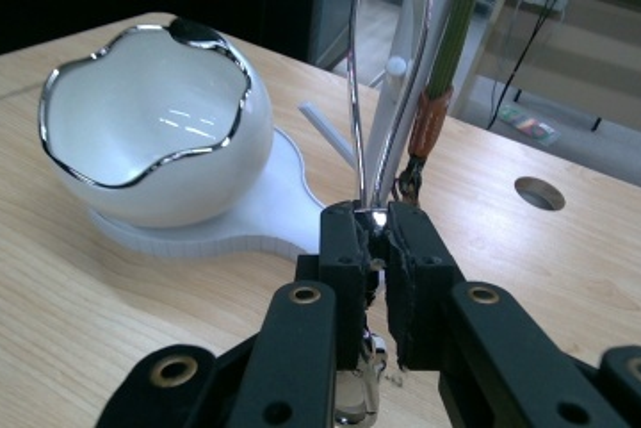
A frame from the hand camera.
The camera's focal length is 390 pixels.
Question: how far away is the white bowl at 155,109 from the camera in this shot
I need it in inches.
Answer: 11

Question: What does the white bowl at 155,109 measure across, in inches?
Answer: 5

